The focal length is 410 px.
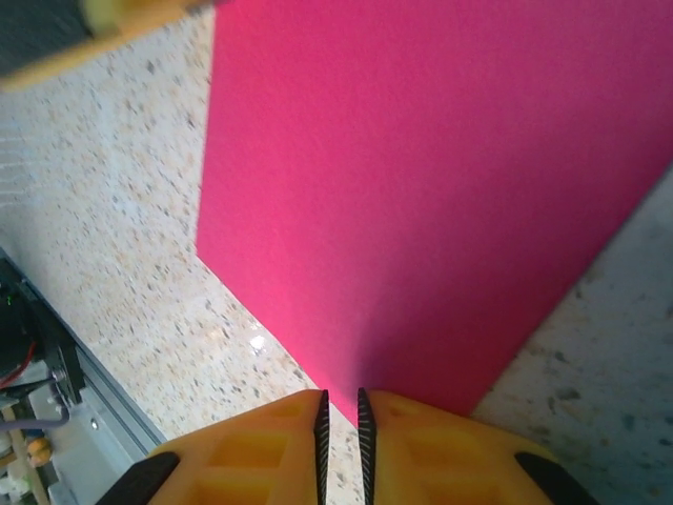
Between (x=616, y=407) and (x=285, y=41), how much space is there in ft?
0.292

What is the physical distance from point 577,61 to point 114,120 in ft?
0.503

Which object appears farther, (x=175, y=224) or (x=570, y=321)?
(x=175, y=224)

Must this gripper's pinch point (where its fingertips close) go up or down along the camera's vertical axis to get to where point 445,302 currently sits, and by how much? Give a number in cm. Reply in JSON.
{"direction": "up", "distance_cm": 2.6}

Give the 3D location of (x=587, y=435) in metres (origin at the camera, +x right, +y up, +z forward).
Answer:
(0.040, -0.029, 0.066)

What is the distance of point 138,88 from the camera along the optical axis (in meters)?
0.133

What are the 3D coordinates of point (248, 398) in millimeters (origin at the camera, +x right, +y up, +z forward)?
(-31, -50, 144)

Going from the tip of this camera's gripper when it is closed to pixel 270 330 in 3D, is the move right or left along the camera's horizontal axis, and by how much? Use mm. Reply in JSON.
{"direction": "left", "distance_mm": 21}

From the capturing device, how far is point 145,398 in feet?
0.761

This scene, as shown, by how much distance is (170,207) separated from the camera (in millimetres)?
141

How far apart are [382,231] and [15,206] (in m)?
0.356

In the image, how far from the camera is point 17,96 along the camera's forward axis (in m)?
0.226

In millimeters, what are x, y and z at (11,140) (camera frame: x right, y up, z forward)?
(-215, 76, 267)

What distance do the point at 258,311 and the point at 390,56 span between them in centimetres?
8.0

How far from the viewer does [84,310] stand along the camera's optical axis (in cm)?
26.7

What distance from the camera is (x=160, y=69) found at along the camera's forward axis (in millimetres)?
120

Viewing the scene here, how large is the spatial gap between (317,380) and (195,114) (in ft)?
0.266

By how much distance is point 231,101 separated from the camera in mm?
102

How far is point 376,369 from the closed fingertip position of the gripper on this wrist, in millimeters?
12

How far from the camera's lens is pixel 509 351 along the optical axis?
7.1 cm

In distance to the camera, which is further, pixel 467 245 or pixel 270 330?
pixel 270 330

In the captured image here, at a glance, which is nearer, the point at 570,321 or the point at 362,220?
the point at 570,321

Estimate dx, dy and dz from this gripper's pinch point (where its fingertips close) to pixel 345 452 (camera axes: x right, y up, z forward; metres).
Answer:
(0.001, -0.020, 0.021)

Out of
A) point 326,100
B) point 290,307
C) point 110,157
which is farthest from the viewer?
point 110,157

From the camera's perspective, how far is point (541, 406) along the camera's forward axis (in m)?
0.070

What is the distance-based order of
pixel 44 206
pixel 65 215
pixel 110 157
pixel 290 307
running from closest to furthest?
1. pixel 290 307
2. pixel 110 157
3. pixel 65 215
4. pixel 44 206

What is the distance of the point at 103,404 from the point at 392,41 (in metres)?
0.345
